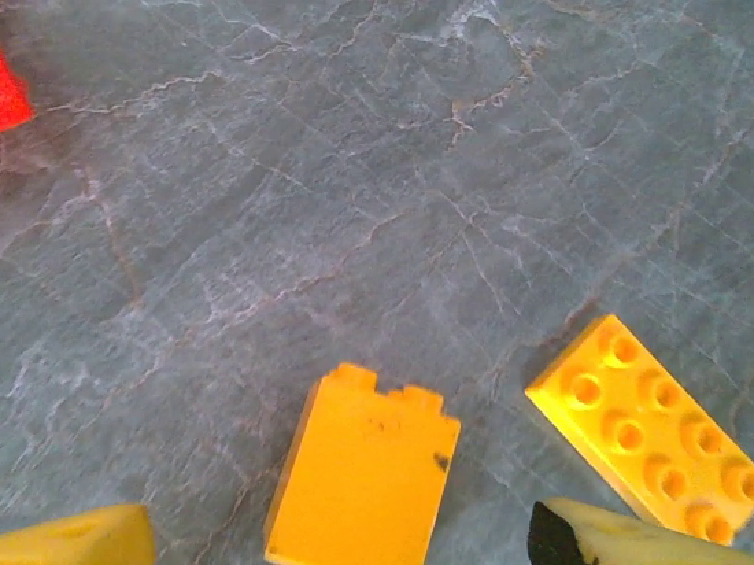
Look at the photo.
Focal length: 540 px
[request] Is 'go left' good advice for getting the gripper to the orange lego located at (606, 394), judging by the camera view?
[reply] no
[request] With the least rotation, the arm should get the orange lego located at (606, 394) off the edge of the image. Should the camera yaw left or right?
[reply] left
